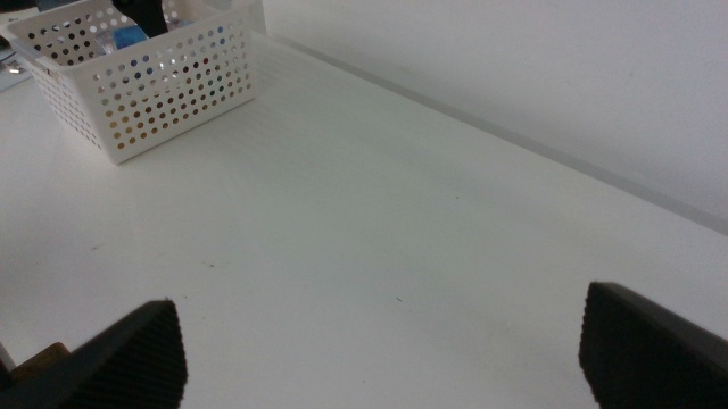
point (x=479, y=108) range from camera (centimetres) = 73.7
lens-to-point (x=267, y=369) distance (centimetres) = 43.5
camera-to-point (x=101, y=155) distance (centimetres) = 67.4
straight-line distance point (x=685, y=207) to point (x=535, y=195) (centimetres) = 17.9
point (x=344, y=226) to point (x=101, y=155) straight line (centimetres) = 35.0
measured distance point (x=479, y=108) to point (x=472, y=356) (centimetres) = 40.6
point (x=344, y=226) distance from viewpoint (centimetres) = 56.1
